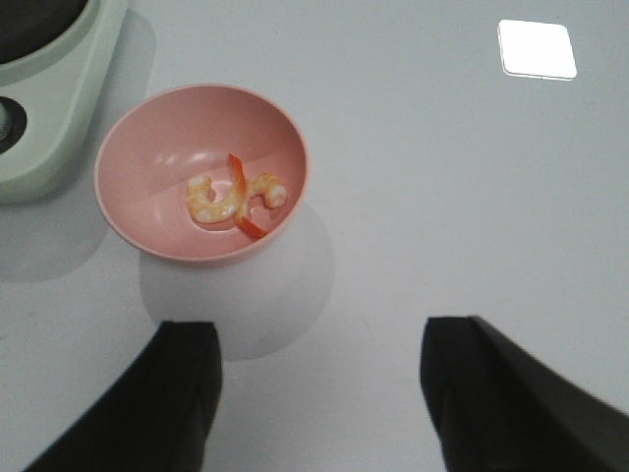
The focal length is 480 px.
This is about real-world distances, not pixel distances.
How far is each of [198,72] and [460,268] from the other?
275 mm

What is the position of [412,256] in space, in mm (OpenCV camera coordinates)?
(74, 23, 355)

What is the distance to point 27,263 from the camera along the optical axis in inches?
13.23

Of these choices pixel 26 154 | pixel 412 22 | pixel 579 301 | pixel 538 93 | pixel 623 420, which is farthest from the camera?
pixel 412 22

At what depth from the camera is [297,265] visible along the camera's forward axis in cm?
34.6

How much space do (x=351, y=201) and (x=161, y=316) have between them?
0.160m

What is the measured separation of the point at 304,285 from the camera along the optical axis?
340 mm

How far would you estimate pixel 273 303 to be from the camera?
1.092ft

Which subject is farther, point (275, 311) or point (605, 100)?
point (605, 100)

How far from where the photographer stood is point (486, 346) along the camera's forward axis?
0.096 meters

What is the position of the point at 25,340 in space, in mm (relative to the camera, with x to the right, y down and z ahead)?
(-183, 74, 312)

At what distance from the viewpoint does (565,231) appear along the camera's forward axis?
372 mm

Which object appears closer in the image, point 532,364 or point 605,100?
point 532,364

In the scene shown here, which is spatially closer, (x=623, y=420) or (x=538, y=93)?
(x=623, y=420)

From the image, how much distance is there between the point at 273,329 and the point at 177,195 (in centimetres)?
11.9

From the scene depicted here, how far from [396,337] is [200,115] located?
0.679 ft

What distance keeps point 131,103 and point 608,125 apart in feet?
1.339

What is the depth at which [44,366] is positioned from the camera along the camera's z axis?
306 mm

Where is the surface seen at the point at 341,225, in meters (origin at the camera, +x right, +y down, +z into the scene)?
(0.022, 0.001, 0.363)

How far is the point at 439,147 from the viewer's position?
1.319ft

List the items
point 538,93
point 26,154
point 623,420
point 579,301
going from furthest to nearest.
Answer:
point 538,93, point 579,301, point 26,154, point 623,420

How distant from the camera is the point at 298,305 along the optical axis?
0.333 metres

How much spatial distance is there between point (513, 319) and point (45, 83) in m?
0.359
